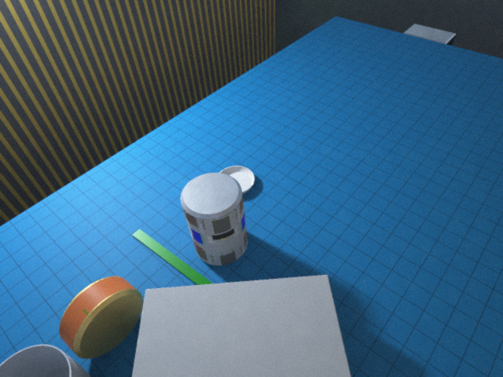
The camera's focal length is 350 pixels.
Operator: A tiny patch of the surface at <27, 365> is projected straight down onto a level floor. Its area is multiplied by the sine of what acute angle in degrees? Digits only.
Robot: 2
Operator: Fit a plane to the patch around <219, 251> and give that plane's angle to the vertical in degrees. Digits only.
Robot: 0
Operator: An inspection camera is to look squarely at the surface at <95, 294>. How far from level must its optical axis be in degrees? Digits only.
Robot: 80
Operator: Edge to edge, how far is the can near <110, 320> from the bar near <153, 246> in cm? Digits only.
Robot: 6.6
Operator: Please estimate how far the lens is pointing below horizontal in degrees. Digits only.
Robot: 47
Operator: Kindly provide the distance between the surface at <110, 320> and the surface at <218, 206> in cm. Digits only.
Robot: 16.6
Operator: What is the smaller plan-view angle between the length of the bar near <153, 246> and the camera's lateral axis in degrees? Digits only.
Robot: 38
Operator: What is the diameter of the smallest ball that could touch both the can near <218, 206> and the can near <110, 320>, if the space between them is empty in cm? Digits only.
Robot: 8.8
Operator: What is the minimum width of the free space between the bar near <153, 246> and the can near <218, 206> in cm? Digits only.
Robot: 1.6
